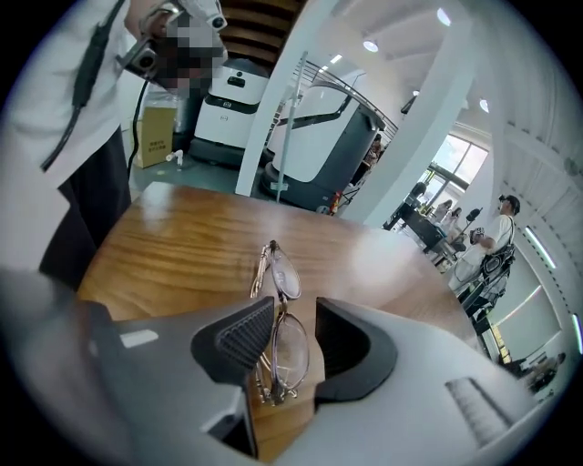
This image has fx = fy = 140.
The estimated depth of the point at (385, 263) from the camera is 28.8 centimeters.
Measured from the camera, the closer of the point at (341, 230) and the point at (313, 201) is the point at (341, 230).
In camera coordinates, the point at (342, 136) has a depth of 90.0 centimeters.
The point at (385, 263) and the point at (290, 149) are 102.9 centimeters apart.
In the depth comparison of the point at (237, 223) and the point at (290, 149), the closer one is the point at (237, 223).
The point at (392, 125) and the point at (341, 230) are 816.2 centimeters apart.
